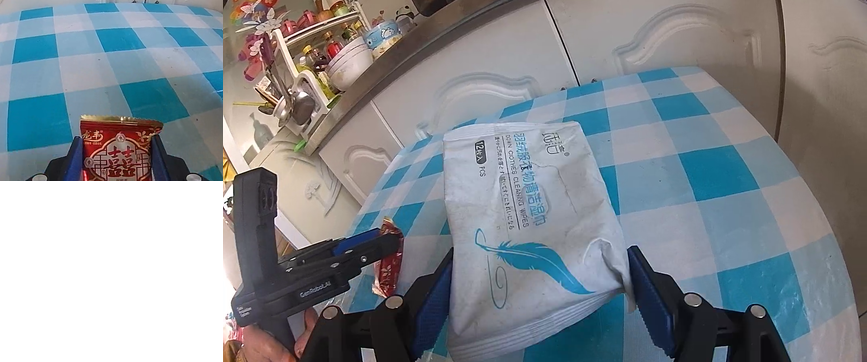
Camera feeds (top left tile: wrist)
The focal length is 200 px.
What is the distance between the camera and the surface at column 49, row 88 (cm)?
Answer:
About 19.3 cm.
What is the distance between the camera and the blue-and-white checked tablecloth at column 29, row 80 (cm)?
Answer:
About 19.7 cm.
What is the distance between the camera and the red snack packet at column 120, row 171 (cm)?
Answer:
About 11.1 cm.
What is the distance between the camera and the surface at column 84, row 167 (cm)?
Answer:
About 11.2 cm.
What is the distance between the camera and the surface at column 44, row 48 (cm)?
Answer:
About 23.7 cm.
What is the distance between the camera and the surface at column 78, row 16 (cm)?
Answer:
About 30.5 cm.
